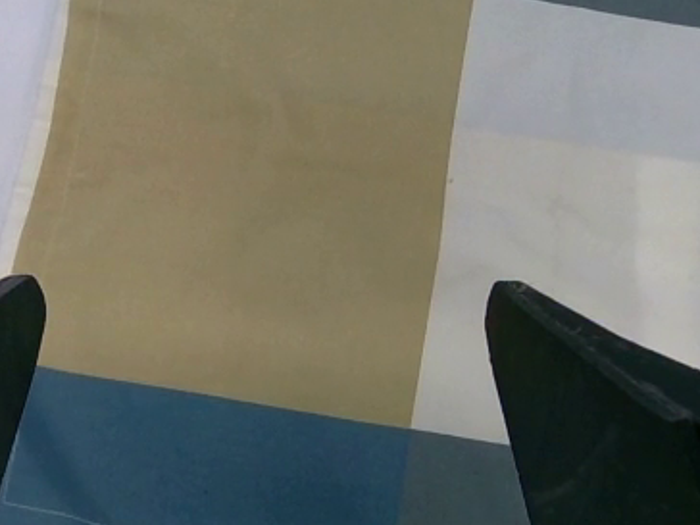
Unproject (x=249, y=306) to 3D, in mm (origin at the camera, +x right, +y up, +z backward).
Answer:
(-43, -19, -321)

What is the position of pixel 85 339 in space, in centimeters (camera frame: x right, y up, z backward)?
(-11.3, -3.3, -31.6)

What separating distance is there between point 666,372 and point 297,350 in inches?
9.15

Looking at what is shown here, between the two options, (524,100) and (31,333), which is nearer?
(31,333)

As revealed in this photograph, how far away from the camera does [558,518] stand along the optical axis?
116 millimetres

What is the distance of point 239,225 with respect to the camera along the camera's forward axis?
0.32 m

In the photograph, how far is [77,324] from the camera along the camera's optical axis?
0.32 metres

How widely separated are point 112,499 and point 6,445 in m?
0.20

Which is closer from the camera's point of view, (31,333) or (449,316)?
(31,333)

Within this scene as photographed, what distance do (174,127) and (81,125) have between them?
4.1 centimetres

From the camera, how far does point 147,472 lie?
12.45 inches

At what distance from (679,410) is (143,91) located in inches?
11.18

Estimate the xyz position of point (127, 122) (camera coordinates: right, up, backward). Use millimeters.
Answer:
(-98, 62, -322)

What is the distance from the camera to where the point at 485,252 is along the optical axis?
0.33 metres

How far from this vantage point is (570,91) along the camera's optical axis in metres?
0.33

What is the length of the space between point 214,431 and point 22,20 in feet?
0.67

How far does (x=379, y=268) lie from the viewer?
322 mm

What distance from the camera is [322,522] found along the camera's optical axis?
0.32 m

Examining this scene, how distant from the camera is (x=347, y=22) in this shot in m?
0.33

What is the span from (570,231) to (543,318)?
0.22 meters
